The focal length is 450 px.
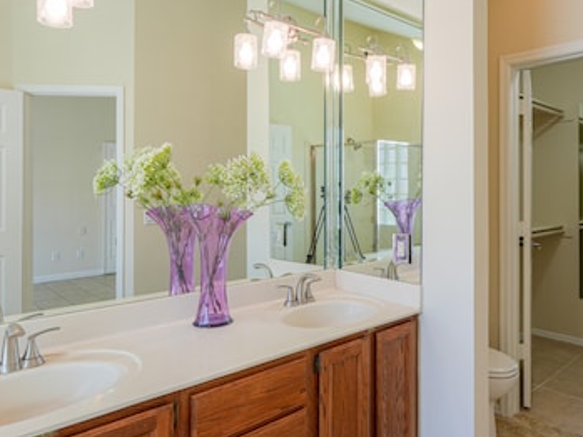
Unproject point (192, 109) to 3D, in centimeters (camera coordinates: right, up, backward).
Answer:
(-42, 50, -208)

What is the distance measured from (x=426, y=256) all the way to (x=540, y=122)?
8.10 ft

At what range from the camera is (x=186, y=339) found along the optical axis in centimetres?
171

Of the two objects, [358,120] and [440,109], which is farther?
[358,120]

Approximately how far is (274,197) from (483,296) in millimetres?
1033

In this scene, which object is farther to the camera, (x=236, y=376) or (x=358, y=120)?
(x=358, y=120)

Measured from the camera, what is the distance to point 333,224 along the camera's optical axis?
2538 mm

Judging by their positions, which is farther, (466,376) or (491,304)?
(491,304)

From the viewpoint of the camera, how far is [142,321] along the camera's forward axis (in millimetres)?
1839

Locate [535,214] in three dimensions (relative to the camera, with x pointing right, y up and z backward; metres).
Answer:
(2.15, 0.04, -3.67)

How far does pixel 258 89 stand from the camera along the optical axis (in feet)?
7.47

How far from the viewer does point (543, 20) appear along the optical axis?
7.50ft

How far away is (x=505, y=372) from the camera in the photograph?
2.20 metres

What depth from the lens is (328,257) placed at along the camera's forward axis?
2504 mm

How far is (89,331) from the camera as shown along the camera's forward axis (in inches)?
67.9

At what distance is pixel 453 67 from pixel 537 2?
1095 millimetres

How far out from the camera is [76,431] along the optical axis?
1.20m

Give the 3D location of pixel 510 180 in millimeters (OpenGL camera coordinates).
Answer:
(1322, 227, -2521)

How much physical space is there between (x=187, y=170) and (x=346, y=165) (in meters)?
0.93

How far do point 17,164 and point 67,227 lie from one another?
275 mm

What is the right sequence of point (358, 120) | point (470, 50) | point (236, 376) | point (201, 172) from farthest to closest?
1. point (358, 120)
2. point (201, 172)
3. point (470, 50)
4. point (236, 376)

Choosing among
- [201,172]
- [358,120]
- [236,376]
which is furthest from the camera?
[358,120]

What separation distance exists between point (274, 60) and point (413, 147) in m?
0.87
